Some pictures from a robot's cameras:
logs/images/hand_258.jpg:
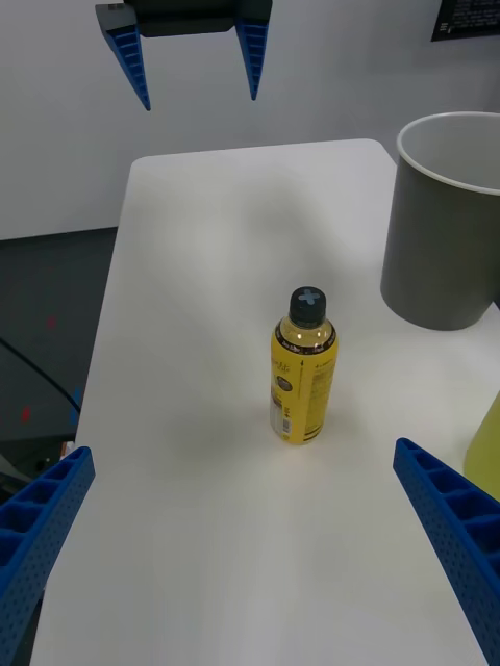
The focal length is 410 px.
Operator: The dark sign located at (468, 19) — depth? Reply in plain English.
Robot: That's 1.276m.
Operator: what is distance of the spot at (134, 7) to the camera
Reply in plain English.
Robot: Depth: 0.391m.
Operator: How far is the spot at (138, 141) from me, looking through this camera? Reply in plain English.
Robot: The depth is 1.746m.
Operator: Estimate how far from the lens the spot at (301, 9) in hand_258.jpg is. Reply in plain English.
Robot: Looks like 1.460m.
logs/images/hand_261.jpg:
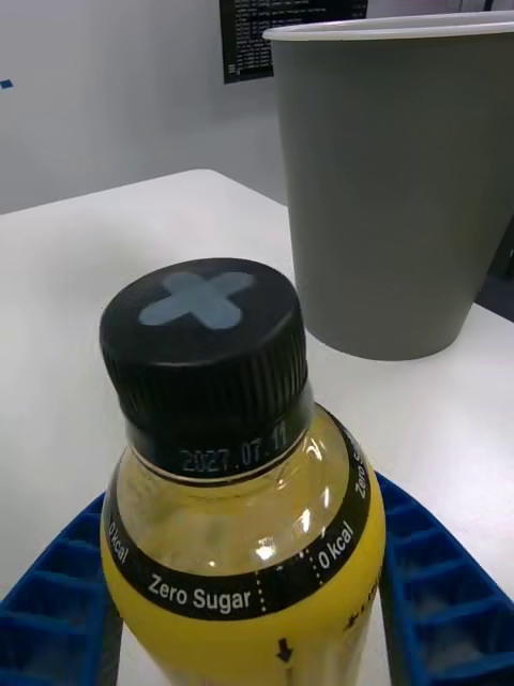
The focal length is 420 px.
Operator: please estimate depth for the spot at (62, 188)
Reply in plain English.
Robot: 1.455m, roughly.
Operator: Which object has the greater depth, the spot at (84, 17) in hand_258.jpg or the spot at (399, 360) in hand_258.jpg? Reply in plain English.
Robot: The farther one is the spot at (84, 17) in hand_258.jpg.
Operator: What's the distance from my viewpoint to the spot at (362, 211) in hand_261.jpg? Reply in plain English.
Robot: 0.277m from the camera.
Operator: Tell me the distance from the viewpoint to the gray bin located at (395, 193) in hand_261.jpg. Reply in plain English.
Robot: 0.260m.
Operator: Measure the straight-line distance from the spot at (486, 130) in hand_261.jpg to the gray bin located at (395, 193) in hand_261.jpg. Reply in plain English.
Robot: Best guess: 0.056m.
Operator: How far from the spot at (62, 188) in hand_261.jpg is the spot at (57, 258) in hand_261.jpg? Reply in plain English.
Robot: Looks like 1.083m.
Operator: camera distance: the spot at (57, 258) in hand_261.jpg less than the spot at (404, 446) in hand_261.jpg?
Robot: no
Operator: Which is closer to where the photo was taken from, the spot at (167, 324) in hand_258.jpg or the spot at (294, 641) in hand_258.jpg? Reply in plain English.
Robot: Should be the spot at (294, 641) in hand_258.jpg.
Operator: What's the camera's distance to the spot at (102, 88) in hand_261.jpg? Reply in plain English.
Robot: The camera is 1.367m from the spot at (102, 88) in hand_261.jpg.
